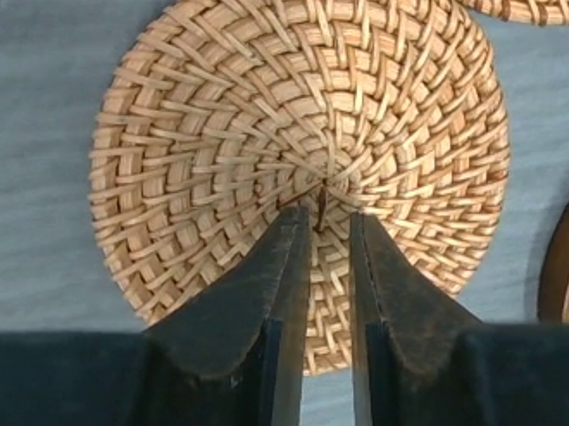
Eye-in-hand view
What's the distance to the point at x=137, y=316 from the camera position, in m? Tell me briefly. The distance from the camera to the point at x=137, y=316 is 0.159 metres.
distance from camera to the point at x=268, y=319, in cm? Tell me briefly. From the viewpoint of this photo, the point at x=268, y=319 is 8.7 centimetres away.
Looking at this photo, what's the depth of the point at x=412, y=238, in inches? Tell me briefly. The depth of the point at x=412, y=238 is 6.3 inches.
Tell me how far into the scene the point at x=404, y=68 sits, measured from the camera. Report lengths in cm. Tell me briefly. The point at x=404, y=68 is at a depth of 14.3 centimetres.
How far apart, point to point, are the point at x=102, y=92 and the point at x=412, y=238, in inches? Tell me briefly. The point at x=412, y=238 lies at a distance from the point at x=102, y=92 of about 3.0 inches.
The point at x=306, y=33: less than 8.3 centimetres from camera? Nope
